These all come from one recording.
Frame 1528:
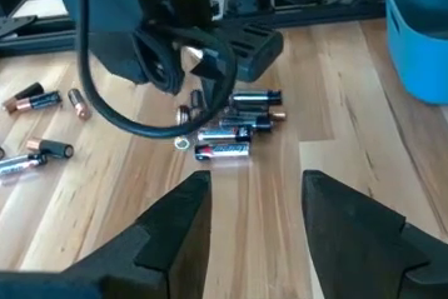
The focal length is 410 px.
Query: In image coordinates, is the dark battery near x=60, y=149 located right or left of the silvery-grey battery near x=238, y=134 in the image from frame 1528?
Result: left
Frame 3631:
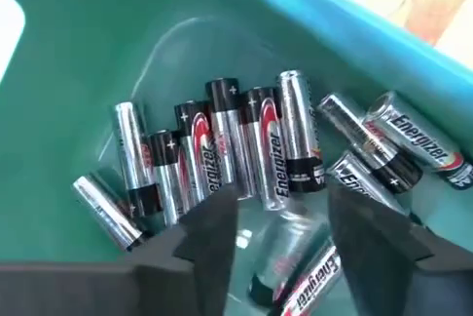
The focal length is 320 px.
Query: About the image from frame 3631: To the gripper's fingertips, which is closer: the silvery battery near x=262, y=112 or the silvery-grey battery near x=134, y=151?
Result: silvery battery
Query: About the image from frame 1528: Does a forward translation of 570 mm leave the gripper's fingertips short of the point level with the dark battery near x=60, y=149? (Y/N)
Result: N
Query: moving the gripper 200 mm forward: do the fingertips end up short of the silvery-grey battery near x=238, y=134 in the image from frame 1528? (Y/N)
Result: Y
